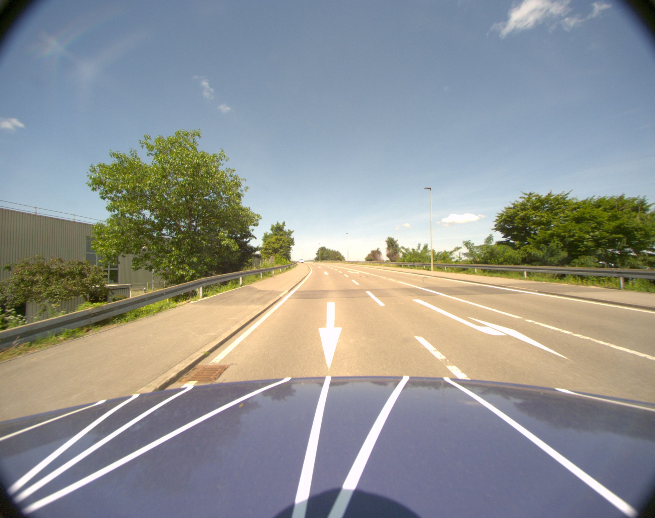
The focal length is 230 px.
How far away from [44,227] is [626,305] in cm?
3956

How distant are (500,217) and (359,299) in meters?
12.9

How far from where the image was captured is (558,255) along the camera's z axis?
39.7 ft

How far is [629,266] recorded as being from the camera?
11.4 metres

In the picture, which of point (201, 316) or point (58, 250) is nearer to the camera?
point (201, 316)

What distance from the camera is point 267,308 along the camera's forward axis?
24.9 ft

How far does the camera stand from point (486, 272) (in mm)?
16367

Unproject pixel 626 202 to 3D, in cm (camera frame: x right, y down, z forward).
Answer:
(1609, -316, 1242)

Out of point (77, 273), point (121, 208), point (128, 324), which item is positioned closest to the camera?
point (128, 324)

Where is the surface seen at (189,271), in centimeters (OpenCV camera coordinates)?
(-833, 56, 1377)

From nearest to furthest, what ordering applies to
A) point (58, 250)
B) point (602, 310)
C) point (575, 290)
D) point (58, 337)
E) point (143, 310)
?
point (58, 337), point (143, 310), point (602, 310), point (575, 290), point (58, 250)

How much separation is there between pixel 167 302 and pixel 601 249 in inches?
739

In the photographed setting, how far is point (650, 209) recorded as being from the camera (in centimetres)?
1202

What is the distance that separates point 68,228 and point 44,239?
92.5 inches

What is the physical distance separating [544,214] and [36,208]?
41052 millimetres

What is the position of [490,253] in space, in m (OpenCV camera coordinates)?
(11.64, -0.55, 16.61)

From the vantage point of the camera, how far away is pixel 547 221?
13.5 metres

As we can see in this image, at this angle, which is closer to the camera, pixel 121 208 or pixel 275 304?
pixel 275 304

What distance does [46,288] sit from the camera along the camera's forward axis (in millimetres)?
10734

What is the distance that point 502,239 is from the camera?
55.1 feet

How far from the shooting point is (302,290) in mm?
12093

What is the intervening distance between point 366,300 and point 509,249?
11.6 m

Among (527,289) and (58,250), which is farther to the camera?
(58,250)
